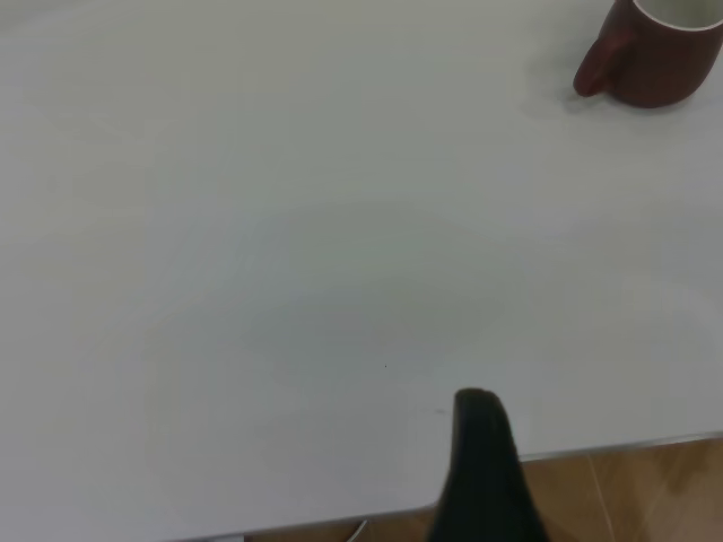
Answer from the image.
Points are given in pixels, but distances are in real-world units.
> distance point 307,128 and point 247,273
14.3 centimetres
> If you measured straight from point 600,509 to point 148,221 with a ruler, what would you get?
117.6 centimetres
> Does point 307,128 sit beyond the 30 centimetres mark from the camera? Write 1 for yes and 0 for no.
1
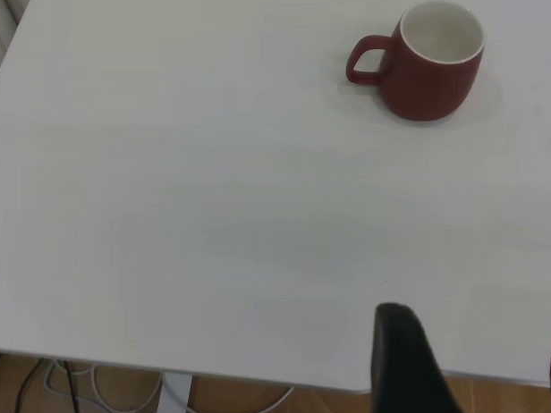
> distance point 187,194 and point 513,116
34.4 centimetres
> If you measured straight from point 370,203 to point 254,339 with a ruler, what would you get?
17.1 centimetres
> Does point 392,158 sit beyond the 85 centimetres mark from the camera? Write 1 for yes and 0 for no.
0
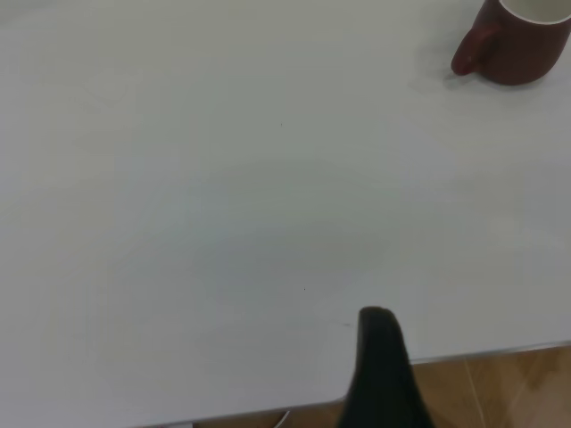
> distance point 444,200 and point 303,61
22.2 centimetres
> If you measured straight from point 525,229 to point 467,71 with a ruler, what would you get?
17.7 centimetres
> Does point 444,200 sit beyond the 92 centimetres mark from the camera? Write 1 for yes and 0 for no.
0
